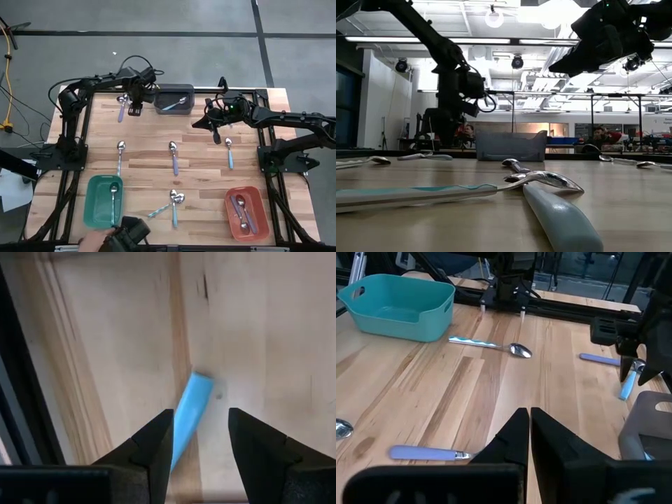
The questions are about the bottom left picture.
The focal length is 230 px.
**From where this photo was taken, how far away is the light blue-handled spoon at <192, 403>? Report lengths in cm.**
13.2 cm

**Is the light blue-handled spoon at <192, 403> left or right of the gripper, and by how much? Report lengths in cm.**
Left by 0.5 cm

